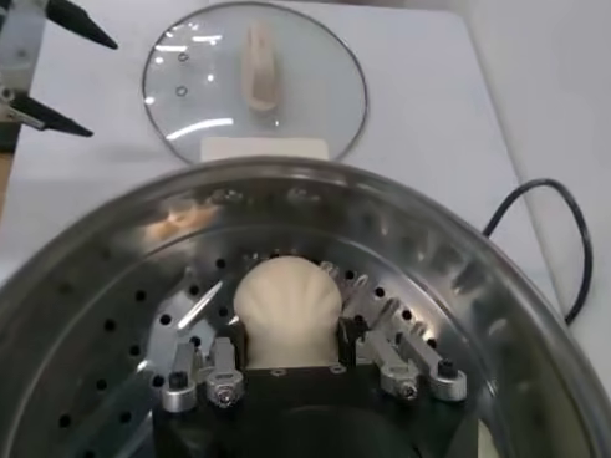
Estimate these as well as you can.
Pixel (456, 122) lies at roughly 55.0 centimeters from the camera.
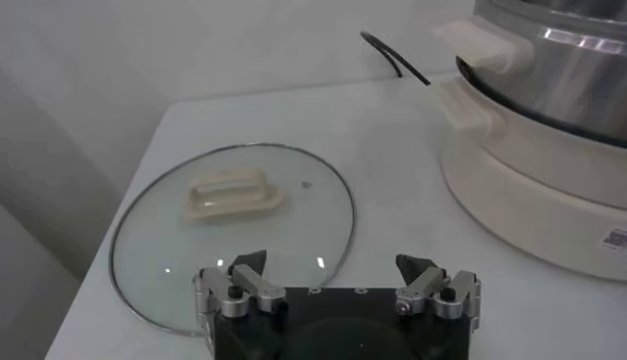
Pixel (23, 152) lies at roughly 63.5 centimeters from the camera.
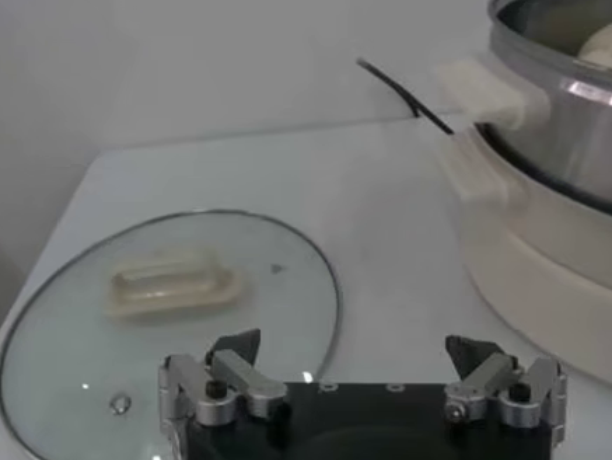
Pixel (178, 76) lies at roughly 60.6 centimeters from the camera.
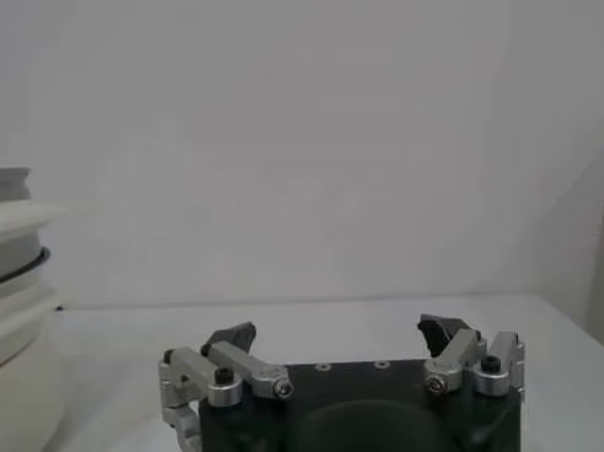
Pixel (297, 75) lies at roughly 54.5 centimeters from the camera.
